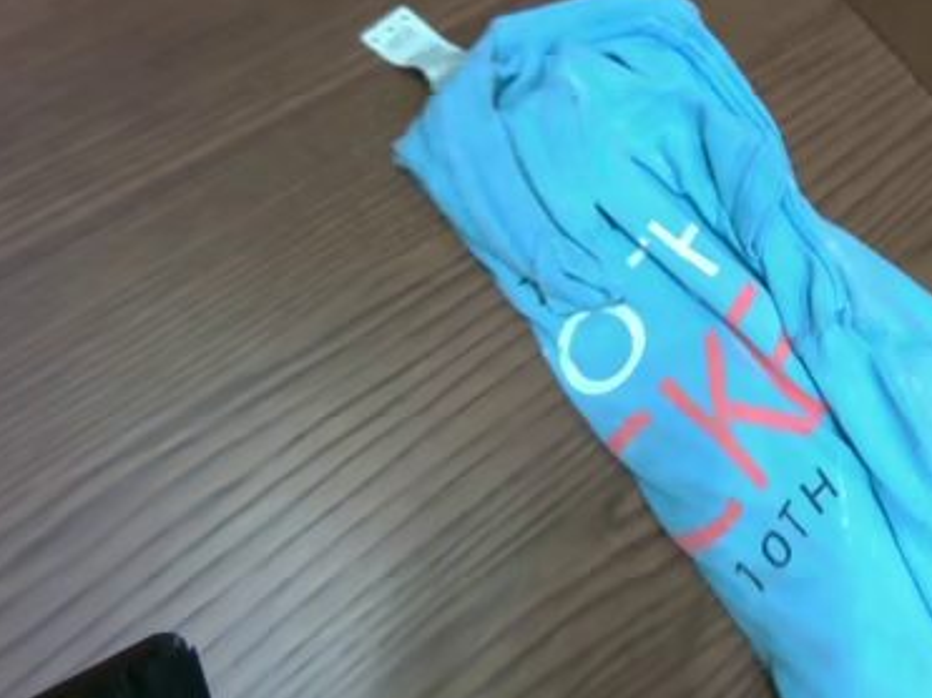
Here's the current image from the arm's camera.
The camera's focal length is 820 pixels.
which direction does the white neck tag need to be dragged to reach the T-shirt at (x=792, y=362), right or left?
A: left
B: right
B
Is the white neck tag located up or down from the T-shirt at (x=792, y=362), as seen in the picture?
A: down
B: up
B
